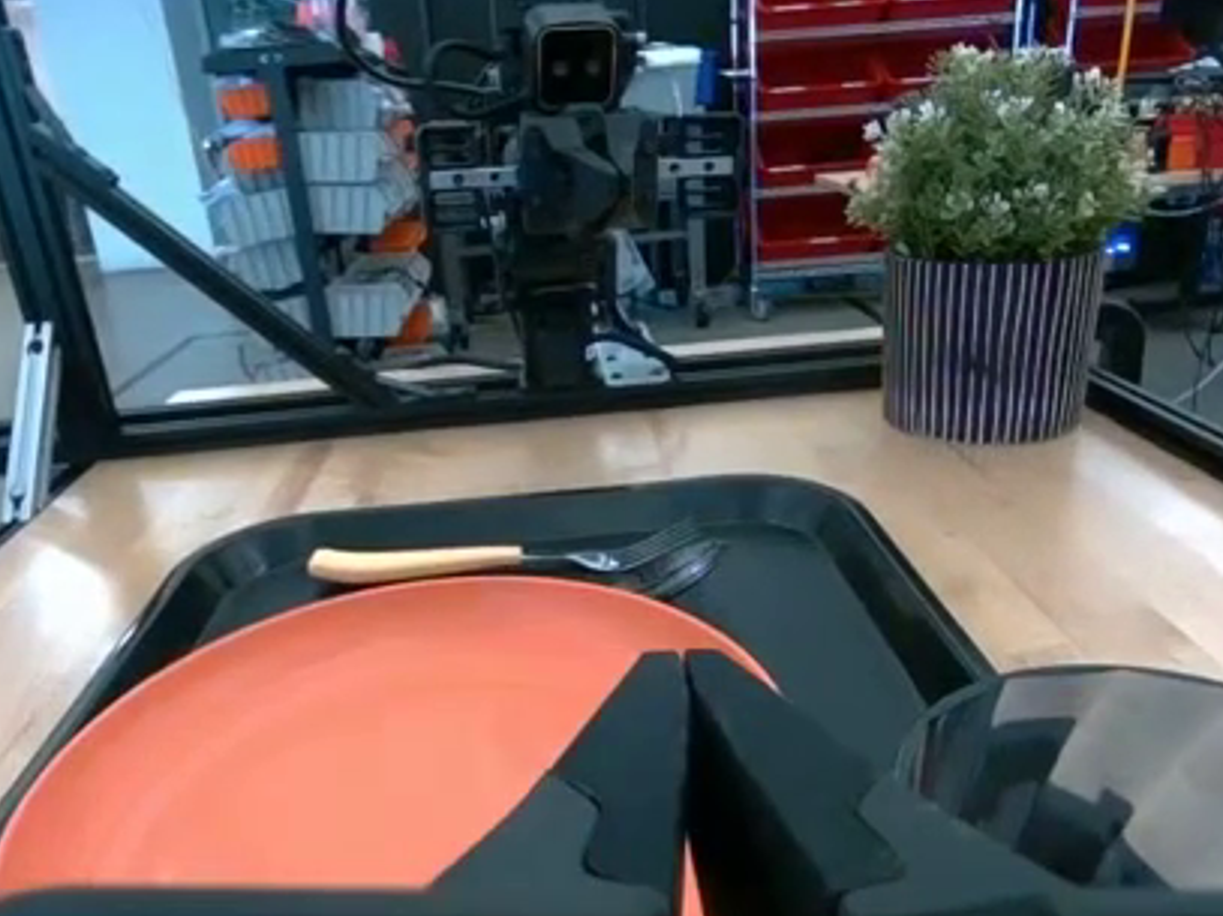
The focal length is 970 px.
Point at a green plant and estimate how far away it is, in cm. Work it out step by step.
Position in the image: (1008, 166)
Edges: (997, 52), (997, 259)
Size in pixels = 259 - 52 = 207 px
Real size ~ 12.2 cm
Distance = focal length * real size / size in pixels = 970 * 12.2 / 207 = 57.2 cm
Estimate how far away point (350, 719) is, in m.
0.372
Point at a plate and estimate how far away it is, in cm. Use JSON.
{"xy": [314, 761], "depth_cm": 35.2}
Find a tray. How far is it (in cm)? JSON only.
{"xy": [812, 590], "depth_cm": 46.4}
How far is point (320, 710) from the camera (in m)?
0.375
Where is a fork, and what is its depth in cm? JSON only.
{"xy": [341, 566], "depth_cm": 49.9}
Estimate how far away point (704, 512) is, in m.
0.538
